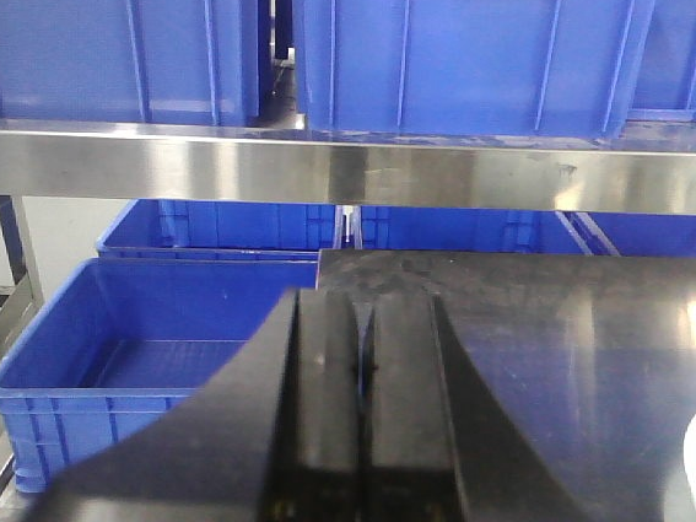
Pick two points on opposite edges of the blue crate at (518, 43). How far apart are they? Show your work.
Real size ≈ 32.1 cm
Edge pixels: (295, 33), (640, 49)
Size in the image = √((640 - 295)² + (49 - 33)²) = 345 px
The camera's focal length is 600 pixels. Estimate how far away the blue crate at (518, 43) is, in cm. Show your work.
Distance from the camera = focal length · real size / size in the image = 600 · 32.1 / 345 = 55.8 cm
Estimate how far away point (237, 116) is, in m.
0.566
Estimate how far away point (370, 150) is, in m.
0.524
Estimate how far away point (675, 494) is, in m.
0.324
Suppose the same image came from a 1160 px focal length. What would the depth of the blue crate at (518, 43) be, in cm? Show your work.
Distance from the camera = focal length · real size / size in the image = 1160 · 32.1 / 345 = 107.9 cm
